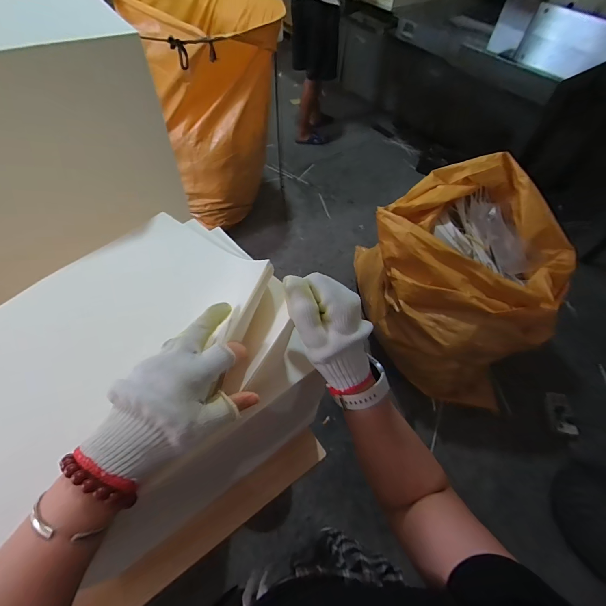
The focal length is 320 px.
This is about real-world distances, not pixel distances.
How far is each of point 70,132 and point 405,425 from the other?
573mm

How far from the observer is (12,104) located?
1.270 feet

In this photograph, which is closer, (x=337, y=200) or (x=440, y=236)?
(x=440, y=236)

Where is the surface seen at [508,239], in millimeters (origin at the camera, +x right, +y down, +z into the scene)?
(737, -228, 1150)

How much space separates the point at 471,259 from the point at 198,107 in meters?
1.28

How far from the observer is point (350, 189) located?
212.5 cm

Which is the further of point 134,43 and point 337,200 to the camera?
point 337,200

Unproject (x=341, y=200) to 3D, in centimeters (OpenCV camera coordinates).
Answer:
(25.0, -66.9, 209.1)

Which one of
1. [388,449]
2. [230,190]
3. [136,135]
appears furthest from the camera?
[230,190]

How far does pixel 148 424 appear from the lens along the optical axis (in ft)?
0.83

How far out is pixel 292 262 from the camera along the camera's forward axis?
181.3cm

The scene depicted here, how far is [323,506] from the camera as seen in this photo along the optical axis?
46.68 inches

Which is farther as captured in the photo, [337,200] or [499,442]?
[337,200]

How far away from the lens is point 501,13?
1708mm

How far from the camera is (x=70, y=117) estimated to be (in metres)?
0.43

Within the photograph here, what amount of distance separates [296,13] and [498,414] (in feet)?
7.53

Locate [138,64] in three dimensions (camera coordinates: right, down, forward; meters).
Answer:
(-0.219, -0.316, 0.426)

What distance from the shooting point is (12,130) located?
0.40 metres

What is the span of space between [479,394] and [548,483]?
0.36 m

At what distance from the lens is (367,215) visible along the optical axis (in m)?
1.95

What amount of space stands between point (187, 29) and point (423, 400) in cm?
174.8

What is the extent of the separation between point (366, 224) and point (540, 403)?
47.67 inches

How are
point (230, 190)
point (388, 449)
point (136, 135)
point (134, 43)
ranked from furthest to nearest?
1. point (230, 190)
2. point (136, 135)
3. point (134, 43)
4. point (388, 449)
